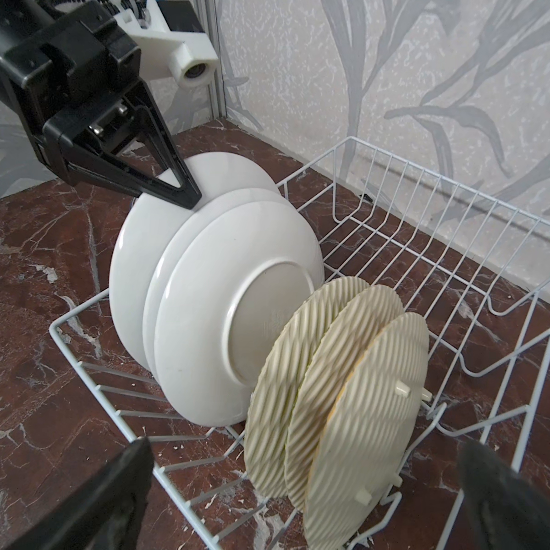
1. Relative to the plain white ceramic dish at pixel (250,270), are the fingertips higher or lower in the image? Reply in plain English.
In the image, the fingertips appear lower than the plain white ceramic dish at pixel (250,270).
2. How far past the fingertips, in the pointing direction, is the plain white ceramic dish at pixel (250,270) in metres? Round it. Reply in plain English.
The fingertips would come level with the plain white ceramic dish at pixel (250,270) after a forward move of 0.17 metres.
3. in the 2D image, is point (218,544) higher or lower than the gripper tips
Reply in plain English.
Point (218,544) is lower in the 2D image.
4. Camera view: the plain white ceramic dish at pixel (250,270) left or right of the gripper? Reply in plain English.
With the gripper as reference, the plain white ceramic dish at pixel (250,270) sits to the left.
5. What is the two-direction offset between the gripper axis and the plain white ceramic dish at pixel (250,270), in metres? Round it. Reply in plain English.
To center the plain white ceramic dish at pixel (250,270) on the tool axis, the gripper moves 0.05 metres left and 0.02 metres down.
